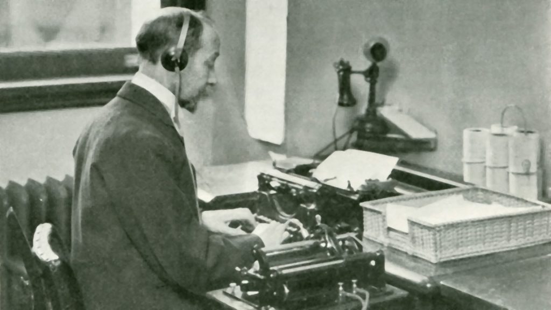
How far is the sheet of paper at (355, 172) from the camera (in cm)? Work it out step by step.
Endpoints: (318, 164), (389, 176)
Real span: about 22.9 cm
Span in pixels = sqrt((389 - 318)^2 + (176 - 164)^2) = 72 px
Focal length: about 790 px
Depth = focal length * real span / span in pixels = 790 * 22.9 / 72 = 251.3 cm
